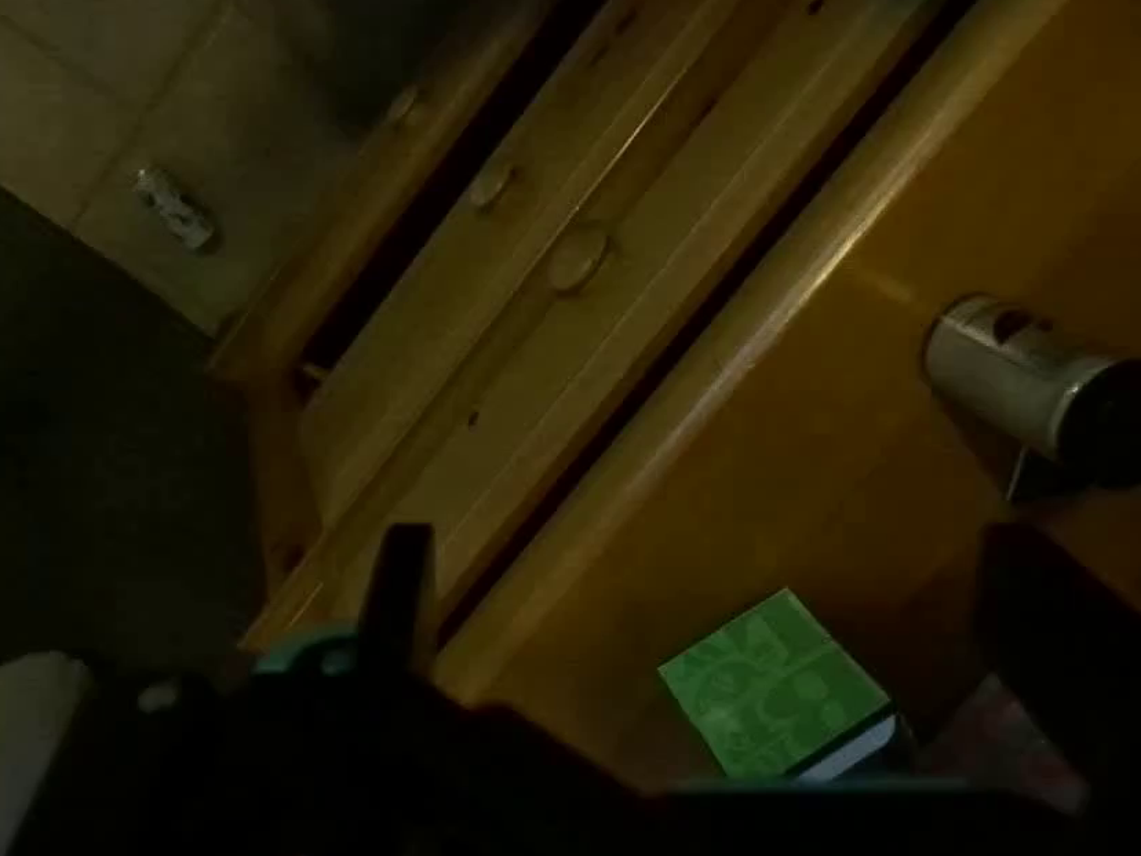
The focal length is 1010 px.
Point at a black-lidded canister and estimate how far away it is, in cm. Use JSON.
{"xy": [1016, 368], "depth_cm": 37.2}
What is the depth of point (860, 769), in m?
0.393
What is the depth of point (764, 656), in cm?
43.0
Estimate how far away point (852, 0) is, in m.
0.421
